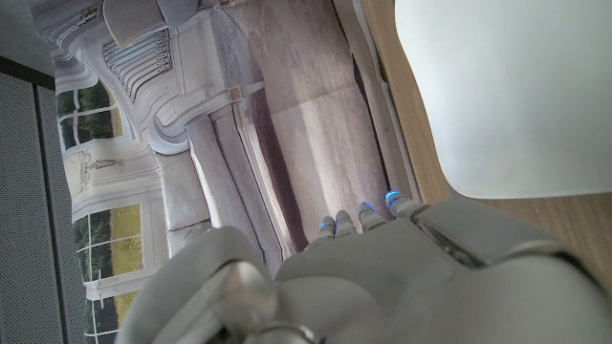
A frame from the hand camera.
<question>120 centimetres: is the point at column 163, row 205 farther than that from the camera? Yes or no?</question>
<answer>No.</answer>
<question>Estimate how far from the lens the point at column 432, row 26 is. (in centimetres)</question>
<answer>18.3 centimetres.</answer>
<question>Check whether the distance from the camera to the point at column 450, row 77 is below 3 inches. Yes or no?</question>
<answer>No.</answer>
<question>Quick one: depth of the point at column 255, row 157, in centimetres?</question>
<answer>40.0 centimetres.</answer>
